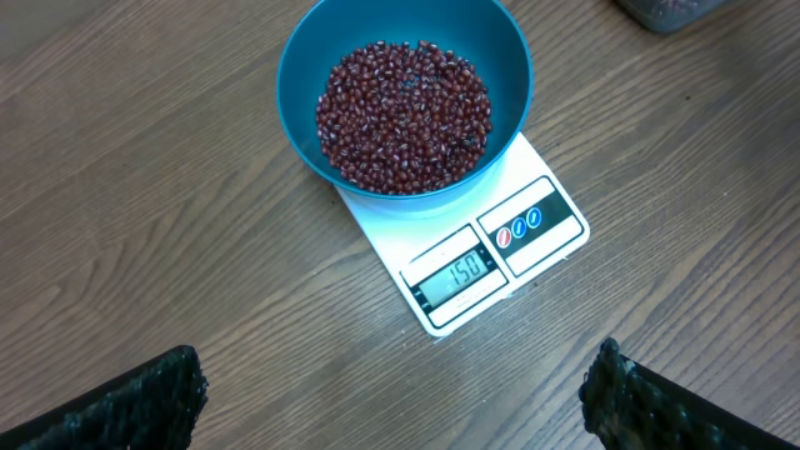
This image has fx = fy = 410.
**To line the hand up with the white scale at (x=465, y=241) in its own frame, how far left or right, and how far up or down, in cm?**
The gripper should go 5.0 centimetres to the right and 7.9 centimetres down.

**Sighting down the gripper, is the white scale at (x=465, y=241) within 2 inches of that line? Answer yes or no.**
no

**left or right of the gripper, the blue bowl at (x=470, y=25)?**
Right, I think.

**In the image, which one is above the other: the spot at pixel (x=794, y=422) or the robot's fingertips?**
In the image, the robot's fingertips are above the spot at pixel (x=794, y=422).

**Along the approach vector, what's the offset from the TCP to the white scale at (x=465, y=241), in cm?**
The white scale at (x=465, y=241) is 21.1 centimetres ahead.

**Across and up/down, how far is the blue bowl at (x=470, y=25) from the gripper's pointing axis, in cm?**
In the tool frame, pointing the fingers straight at the blue bowl at (x=470, y=25) calls for a shift of 5.1 centimetres to the right and 7.4 centimetres up.

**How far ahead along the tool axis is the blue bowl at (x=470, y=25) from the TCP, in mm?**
About 262 millimetres.

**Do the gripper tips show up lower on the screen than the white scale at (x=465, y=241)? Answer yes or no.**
Yes.

